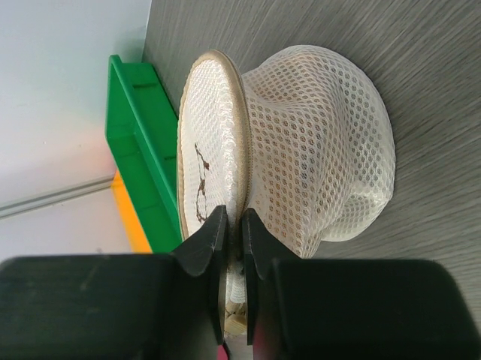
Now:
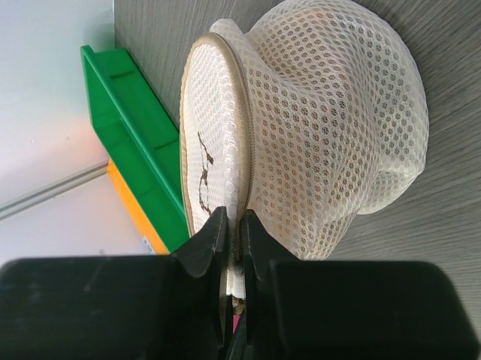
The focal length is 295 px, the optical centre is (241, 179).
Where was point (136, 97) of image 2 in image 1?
[154, 107]
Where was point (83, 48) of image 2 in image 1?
[112, 57]
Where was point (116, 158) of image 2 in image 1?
[123, 170]
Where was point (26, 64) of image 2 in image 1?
[56, 65]
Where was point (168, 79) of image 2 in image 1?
hidden
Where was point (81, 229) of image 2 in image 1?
[75, 240]
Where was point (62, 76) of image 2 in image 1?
[86, 82]
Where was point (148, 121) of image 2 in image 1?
[162, 131]
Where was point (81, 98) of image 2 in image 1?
[100, 107]
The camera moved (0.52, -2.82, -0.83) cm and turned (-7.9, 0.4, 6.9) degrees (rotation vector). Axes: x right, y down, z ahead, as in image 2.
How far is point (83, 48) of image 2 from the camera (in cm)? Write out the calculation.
Match in image 1: (112, 57)
Lens distortion: small
Without the rotation = (112, 57) rotated by (7.9, -0.4, -6.9) degrees = (84, 24)
Parallax in y = 24 - 48 = -24 px
Pixels from centre = 24 - 179 = -155 px
Depth = (focal length · move down - pixels from centre · move ahead) / parallax = (295 · (-2.82) - (-155) · (-0.83)) / (-24) = (-831.9 - 128.65) / (-24) = -960.55 / (-24) = 40.0 cm
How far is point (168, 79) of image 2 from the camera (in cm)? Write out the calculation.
Match in image 1: hidden, so can't triangulate
Depth ≈ 38.5 cm
